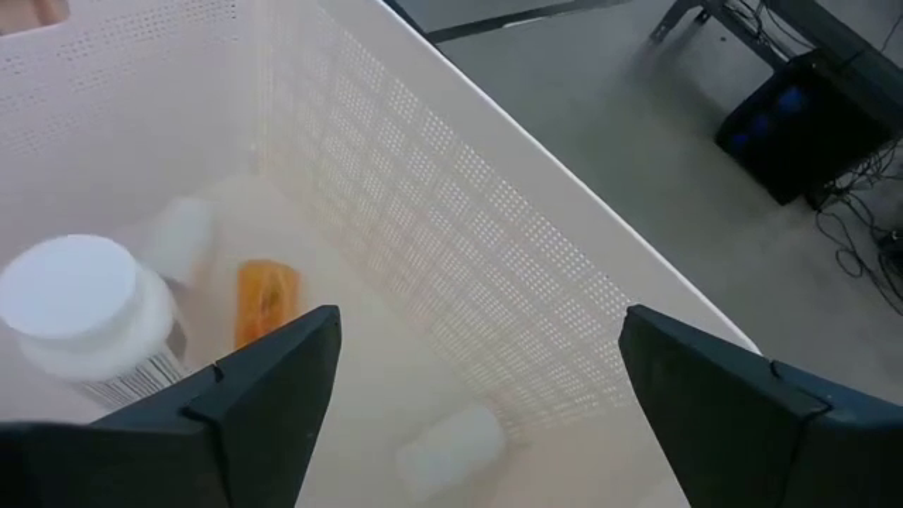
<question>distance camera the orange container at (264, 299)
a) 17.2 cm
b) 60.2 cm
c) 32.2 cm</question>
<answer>c</answer>
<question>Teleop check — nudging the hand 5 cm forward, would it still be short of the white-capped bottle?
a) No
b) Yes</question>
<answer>b</answer>
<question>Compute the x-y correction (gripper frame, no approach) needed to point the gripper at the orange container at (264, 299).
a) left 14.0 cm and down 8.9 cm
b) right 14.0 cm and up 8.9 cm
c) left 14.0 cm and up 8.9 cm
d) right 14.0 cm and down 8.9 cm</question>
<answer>a</answer>
